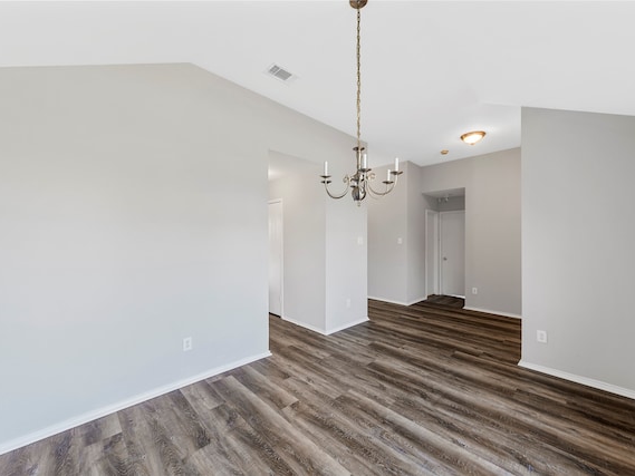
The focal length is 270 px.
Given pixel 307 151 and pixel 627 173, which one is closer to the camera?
pixel 627 173

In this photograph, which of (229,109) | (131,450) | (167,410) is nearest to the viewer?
(131,450)

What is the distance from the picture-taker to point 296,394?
239cm

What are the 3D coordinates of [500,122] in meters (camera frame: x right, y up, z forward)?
(2.36, 1.50, 3.52)

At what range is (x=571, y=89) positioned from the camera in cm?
211

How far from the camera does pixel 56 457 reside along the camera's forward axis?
1685 mm

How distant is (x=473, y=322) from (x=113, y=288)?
4772 millimetres

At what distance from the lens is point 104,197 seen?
209 centimetres

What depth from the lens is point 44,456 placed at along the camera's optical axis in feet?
5.56

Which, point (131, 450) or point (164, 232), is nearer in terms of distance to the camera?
point (131, 450)

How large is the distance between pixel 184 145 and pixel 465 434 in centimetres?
322

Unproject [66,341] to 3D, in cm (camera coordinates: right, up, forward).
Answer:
(-183, -75, 195)

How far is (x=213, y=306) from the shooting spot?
2708 mm

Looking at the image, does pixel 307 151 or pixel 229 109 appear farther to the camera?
pixel 307 151

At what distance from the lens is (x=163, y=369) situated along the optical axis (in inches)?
94.7

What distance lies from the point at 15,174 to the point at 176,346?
5.69ft

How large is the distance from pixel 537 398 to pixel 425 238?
3913 mm

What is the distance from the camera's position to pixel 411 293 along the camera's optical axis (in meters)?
5.51

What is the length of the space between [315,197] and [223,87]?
5.79ft

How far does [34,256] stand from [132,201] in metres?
0.71

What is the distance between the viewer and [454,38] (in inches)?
78.5

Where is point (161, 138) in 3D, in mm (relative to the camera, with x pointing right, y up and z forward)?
(-1374, 872, 2368)

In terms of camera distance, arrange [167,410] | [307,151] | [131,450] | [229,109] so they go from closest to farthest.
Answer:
[131,450] → [167,410] → [229,109] → [307,151]
